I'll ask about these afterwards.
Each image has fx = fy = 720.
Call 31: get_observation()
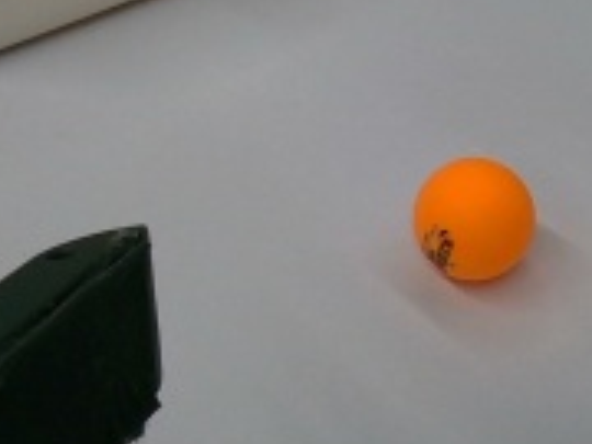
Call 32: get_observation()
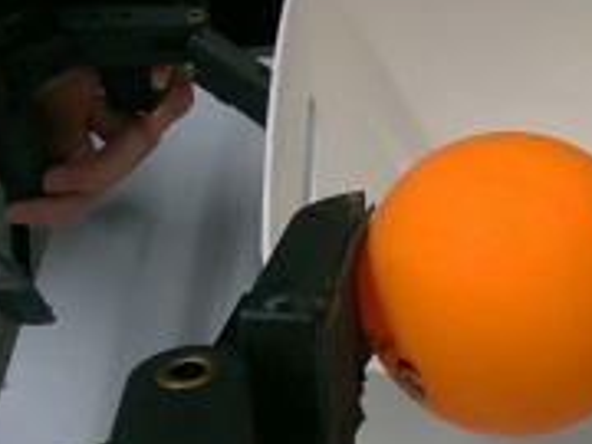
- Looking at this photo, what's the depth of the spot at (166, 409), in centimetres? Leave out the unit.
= 6.4
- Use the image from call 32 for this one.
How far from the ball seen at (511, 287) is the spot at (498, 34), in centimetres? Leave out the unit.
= 23.8
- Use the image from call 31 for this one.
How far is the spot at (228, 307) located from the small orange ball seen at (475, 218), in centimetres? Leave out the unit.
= 8.6
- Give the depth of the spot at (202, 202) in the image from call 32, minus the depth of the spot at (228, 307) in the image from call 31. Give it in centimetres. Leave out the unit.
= 13.2
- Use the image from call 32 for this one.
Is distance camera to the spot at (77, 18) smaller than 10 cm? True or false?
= false
